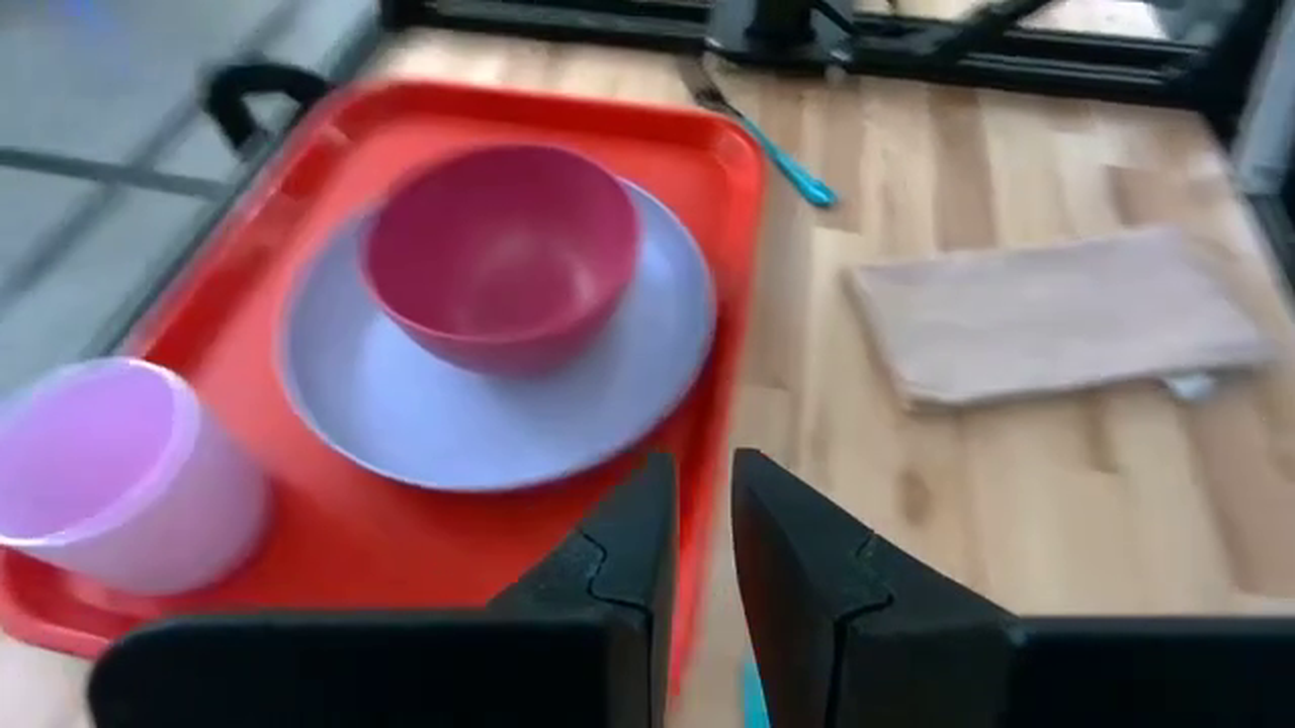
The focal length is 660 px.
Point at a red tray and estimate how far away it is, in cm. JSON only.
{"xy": [379, 544], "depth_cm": 33.9}
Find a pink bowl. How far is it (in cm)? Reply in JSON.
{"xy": [500, 245], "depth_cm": 41.1}
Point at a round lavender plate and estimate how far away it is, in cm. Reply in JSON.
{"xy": [448, 427], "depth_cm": 37.1}
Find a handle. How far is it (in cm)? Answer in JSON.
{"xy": [245, 79], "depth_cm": 51.8}
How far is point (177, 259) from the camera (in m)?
0.44
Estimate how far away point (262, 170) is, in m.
0.49
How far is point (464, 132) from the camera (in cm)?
53.5
